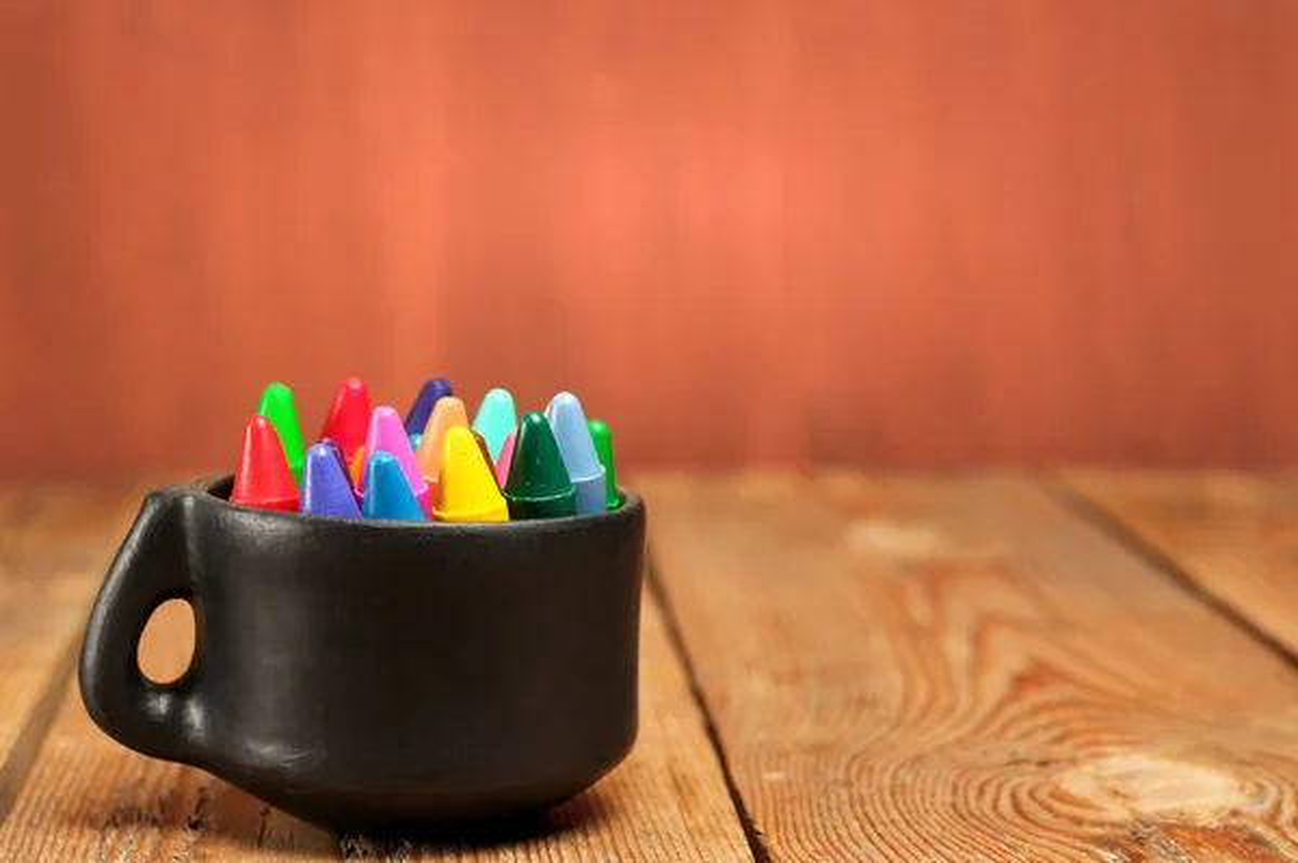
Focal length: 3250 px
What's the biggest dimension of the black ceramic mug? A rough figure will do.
About 100 millimetres
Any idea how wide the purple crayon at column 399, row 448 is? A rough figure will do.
About 10 millimetres
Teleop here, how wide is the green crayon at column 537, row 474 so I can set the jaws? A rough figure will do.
About 11 millimetres
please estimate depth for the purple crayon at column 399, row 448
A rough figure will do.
About 602 millimetres
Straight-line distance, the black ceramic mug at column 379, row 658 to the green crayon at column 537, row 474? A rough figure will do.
About 44 millimetres
